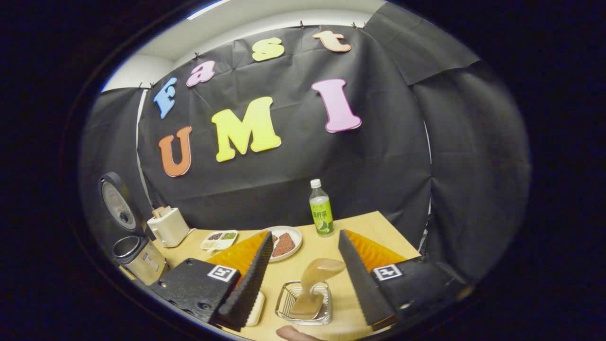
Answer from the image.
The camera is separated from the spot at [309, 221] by 69.6 centimetres.
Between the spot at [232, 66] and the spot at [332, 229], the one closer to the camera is the spot at [332, 229].
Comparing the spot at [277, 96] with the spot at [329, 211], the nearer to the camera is the spot at [329, 211].
